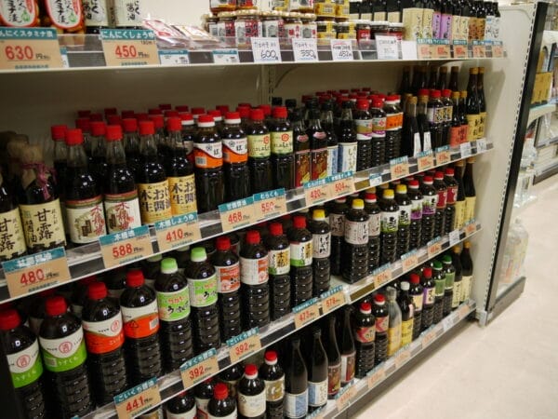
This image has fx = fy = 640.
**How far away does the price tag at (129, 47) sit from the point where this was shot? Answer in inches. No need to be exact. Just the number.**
51

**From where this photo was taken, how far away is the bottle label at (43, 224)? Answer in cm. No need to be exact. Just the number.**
131

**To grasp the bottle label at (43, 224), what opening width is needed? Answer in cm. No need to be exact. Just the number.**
8

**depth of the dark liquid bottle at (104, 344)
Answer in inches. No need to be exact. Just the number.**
57

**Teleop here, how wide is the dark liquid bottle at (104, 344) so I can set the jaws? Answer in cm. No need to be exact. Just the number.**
8

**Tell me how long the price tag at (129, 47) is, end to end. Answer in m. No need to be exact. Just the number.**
0.12

